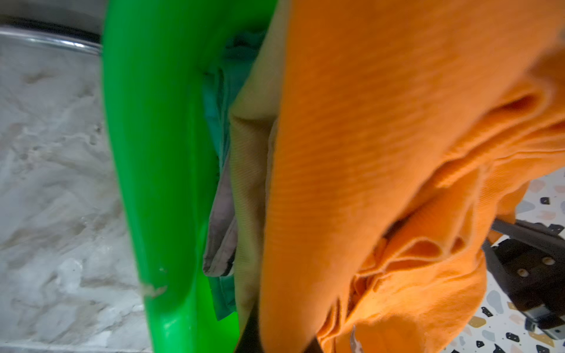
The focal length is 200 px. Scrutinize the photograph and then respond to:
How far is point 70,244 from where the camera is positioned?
5.21 inches

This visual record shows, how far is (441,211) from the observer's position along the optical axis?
80 millimetres

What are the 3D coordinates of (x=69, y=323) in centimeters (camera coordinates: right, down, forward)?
(-16.4, 10.4, 15.3)

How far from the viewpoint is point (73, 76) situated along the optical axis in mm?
102

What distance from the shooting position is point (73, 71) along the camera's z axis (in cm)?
10.1

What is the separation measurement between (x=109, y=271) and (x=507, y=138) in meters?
0.240

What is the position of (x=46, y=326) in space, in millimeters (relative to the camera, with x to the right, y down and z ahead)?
(-173, 102, 146)

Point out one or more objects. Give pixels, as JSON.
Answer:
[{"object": "basket wall", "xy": [153, 152]}]

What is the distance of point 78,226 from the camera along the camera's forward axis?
130 millimetres

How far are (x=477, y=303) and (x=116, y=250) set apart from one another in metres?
0.289

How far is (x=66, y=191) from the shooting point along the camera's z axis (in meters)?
0.120

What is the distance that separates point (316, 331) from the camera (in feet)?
0.200

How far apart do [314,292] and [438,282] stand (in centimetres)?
13.7

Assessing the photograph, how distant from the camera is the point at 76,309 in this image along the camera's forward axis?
151mm

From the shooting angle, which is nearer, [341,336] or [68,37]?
[68,37]

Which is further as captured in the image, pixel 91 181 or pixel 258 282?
pixel 91 181

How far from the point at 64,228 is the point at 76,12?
0.383ft

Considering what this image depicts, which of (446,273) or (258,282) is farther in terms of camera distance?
(446,273)
